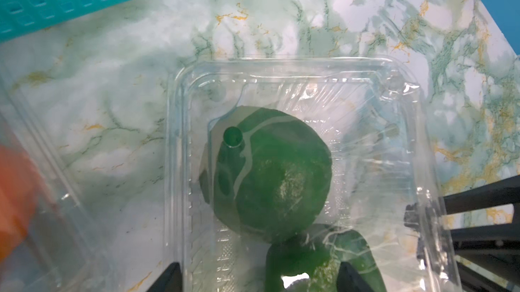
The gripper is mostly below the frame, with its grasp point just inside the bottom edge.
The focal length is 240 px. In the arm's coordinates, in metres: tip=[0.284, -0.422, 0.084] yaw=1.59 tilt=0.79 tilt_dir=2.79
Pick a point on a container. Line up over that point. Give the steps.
Container: pixel (9, 273)
Spot straight below the gripper: (220, 247)
Offset right in the image: about -0.110 m
Offset up in the image: about -0.006 m
Image right, in the arm's axes = (cos(yaw), sin(yaw)) = (cos(1.59), sin(1.59)) = (-0.019, 1.000)
Image up, in the arm's axes = (-sin(yaw), cos(yaw)) = (-1.000, -0.019)
Move = offset right * image right + offset up * image up = -0.110 * (-0.019, 1.000) + (-0.006) * (-1.000, -0.019) = (0.008, -0.110) m
Target = tip + move = (0.284, -0.422) + (0.008, -0.110) = (0.292, -0.532) m
Distance to move = sqrt(0.008^2 + (-0.110)^2) = 0.110 m
Lined up before the move (within 0.02 m)? 0.110 >= 0.02, so no
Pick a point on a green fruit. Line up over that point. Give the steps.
Green fruit: pixel (270, 157)
Spot straight below the gripper: (220, 247)
Offset right in the image: about 0.014 m
Offset up in the image: about 0.049 m
Image right, in the arm's axes = (cos(yaw), sin(yaw)) = (cos(1.59), sin(1.59)) = (-0.019, 1.000)
Image up, in the arm's axes = (-sin(yaw), cos(yaw)) = (-1.000, -0.019)
Move = offset right * image right + offset up * image up = 0.014 * (-0.019, 1.000) + 0.049 * (-1.000, -0.019) = (-0.049, 0.013) m
Target = tip + move = (0.284, -0.422) + (-0.049, 0.013) = (0.235, -0.409) m
Distance to move = sqrt((-0.049)^2 + 0.013^2) = 0.051 m
Lined up before the move (within 0.02 m)? 0.051 >= 0.02, so no
